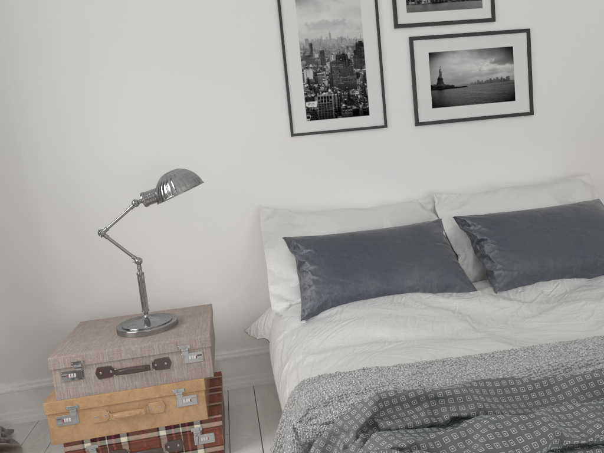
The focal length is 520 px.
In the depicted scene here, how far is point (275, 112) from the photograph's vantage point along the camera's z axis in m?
2.83

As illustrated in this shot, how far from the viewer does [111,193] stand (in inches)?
108

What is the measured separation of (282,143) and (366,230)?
69 centimetres

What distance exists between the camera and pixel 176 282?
2.85 meters

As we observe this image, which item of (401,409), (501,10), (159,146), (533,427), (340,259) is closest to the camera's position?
(533,427)

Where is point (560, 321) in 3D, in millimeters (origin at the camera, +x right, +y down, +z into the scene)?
(989, 365, 2004)

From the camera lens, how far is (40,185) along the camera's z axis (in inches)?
106

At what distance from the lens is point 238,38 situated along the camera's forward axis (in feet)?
9.04

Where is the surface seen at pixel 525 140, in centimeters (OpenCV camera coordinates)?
(131, -51, 307)

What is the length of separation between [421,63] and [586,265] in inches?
53.5

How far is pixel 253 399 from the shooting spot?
2787 mm

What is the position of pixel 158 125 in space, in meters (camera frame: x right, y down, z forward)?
(-0.75, -0.53, 2.75)

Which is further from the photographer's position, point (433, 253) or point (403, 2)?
point (403, 2)

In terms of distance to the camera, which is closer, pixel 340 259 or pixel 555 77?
pixel 340 259

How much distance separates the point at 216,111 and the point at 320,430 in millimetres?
1898

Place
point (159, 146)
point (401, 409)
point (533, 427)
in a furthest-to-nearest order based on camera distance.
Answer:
point (159, 146)
point (401, 409)
point (533, 427)

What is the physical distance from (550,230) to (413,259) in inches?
27.9

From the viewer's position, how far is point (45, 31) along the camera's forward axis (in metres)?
2.61

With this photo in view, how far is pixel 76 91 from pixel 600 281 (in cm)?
270

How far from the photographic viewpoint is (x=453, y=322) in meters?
2.07

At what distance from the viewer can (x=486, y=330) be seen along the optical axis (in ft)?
6.63

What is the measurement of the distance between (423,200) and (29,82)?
7.04ft

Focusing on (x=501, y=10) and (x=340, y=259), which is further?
(x=501, y=10)
